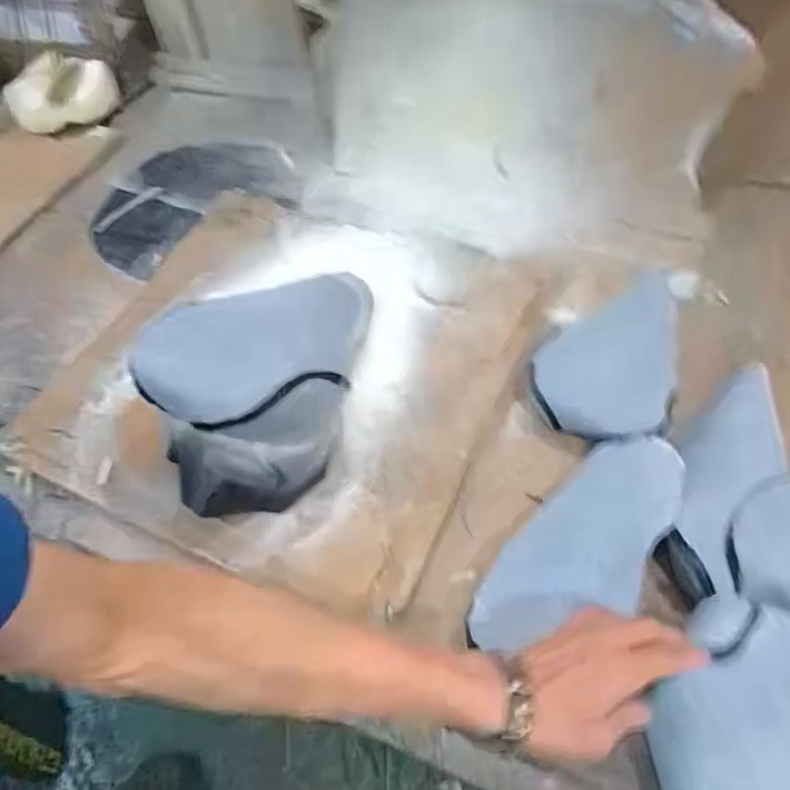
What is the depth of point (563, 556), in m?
0.573
